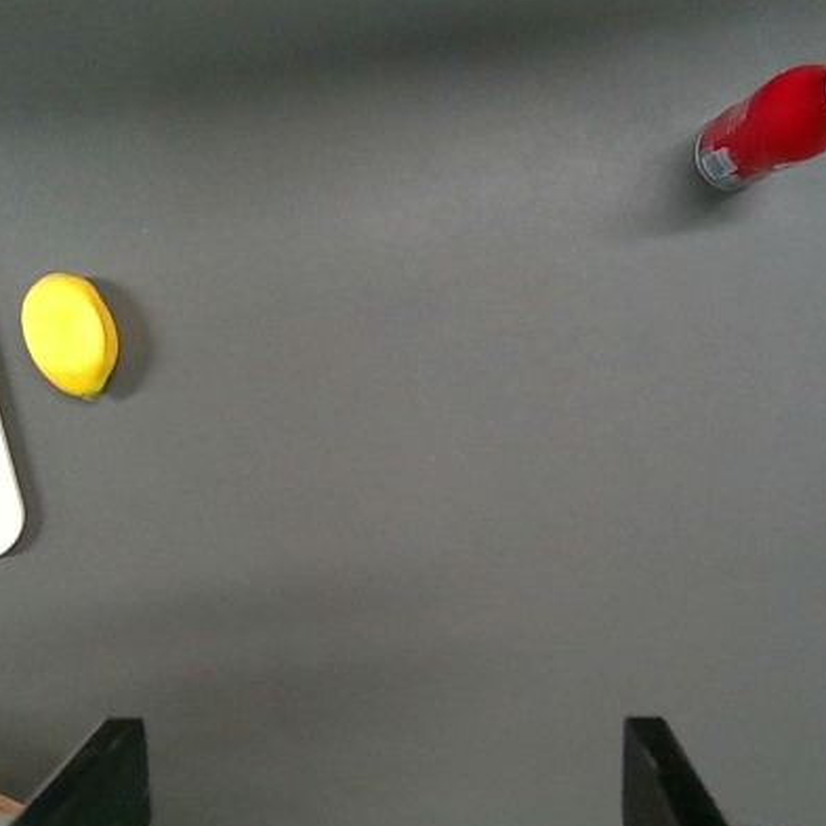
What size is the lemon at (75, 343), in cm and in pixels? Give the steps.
Real size ≈ 8.5 cm
Edges: (42, 277), (99, 392)
Apparent size = √((99 − 42)² + (392 − 277)²) = 128 px
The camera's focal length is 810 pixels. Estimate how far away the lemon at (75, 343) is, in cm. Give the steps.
Distance from the camera = focal length × real size / apparent size = 810 × 8.5 / 128 = 53.8 cm
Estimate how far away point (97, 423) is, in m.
0.595
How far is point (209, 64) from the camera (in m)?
0.558
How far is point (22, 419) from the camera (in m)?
0.593
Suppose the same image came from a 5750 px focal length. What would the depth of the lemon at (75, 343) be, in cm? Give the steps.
Distance from the camera = focal length × real size / apparent size = 5750 × 8.5 / 128 = 381.8 cm
